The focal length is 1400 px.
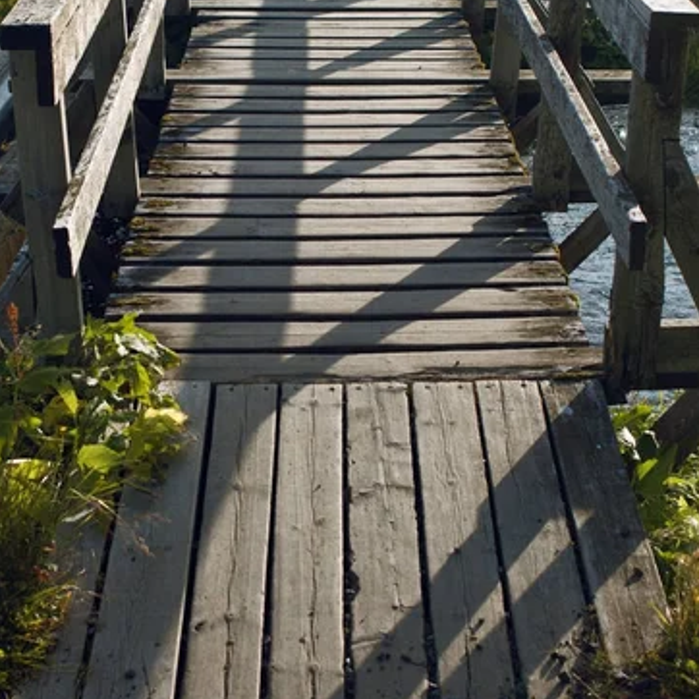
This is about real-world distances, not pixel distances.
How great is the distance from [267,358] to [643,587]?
161cm

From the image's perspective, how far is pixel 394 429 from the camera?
429cm

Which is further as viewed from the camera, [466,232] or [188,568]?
[466,232]

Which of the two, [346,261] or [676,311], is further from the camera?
[676,311]

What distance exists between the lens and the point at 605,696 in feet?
10.7

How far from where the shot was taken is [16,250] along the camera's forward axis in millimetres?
6673

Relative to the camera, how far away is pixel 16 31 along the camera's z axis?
3.74m

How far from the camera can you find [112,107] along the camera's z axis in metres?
4.76

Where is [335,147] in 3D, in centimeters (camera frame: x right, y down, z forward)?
(-7, -96, 659)

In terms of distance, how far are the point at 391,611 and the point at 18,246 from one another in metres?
3.78

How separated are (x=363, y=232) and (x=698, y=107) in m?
6.79

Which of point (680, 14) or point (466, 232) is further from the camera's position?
point (466, 232)

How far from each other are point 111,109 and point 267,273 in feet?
3.09

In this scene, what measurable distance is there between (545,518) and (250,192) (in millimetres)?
2623

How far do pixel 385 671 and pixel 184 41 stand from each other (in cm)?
815

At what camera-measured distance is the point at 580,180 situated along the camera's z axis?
6.28 m

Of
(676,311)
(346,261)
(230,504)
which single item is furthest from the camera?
(676,311)

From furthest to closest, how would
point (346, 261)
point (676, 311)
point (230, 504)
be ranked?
point (676, 311) > point (346, 261) > point (230, 504)

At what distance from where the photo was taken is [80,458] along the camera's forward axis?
3804 millimetres

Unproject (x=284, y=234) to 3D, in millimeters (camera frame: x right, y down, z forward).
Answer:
(-262, -466, 5635)

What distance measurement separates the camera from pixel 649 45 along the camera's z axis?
3855mm

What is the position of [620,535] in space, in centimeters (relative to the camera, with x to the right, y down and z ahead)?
(73, 50, 381)

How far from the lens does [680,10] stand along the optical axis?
12.6 ft
